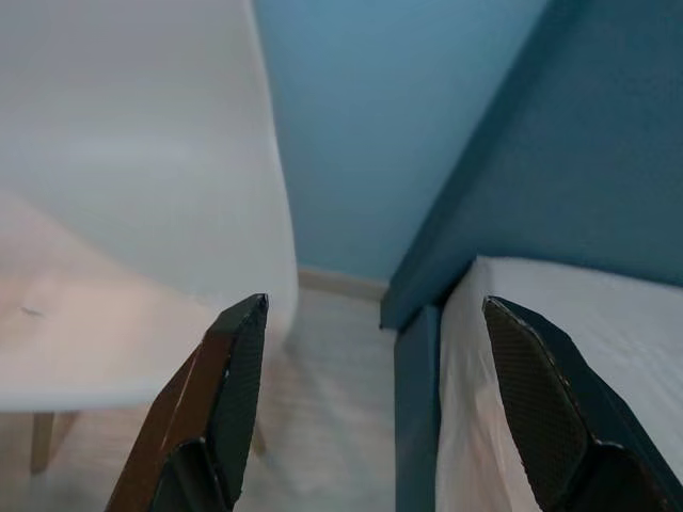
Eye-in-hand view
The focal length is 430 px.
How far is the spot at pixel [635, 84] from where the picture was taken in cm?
44 centimeters
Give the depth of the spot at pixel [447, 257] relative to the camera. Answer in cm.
78 centimeters
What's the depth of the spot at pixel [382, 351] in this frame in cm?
97 centimeters
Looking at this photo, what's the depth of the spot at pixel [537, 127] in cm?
50 centimeters
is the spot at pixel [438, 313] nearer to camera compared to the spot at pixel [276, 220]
Nope
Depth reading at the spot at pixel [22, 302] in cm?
48 centimeters
